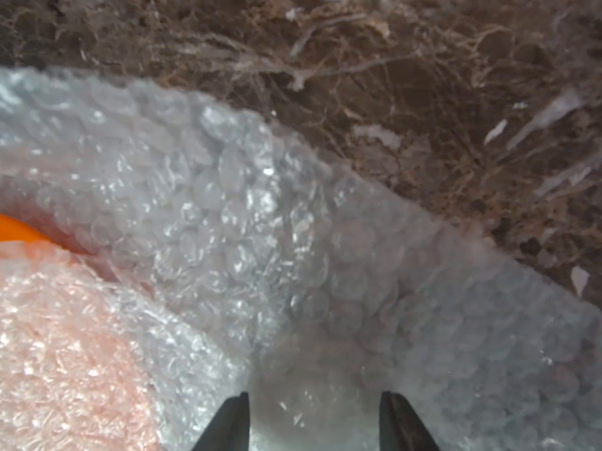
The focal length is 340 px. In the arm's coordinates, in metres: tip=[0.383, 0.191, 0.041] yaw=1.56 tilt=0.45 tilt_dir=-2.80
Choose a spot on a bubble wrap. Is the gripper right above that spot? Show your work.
Bubble wrap: at (322, 298)
Where the gripper would land: (322, 372)
Gap right in the picture ≈ 0.000 m
Gap up in the picture ≈ 0.025 m
Picture right, in the arm's axes = (cos(yaw), sin(yaw)) = (cos(1.56), sin(1.56)) = (0.011, 1.000)
Picture up, in the arm's axes = (-sin(yaw), cos(yaw)) = (-1.000, 0.011)
Move = gap right × picture right + gap up × picture up = 0.000 × (0.011, 1.000) + 0.025 × (-1.000, 0.011) = (-0.025, 0.000) m
New position = tip + move = (0.383, 0.191) + (-0.025, 0.000) = (0.358, 0.191) m
Distance to move = √((-0.025)² + 0.000²) = 0.025 m
Lined up (within 0.02 m)? 0.025 ≥ 0.02, so no
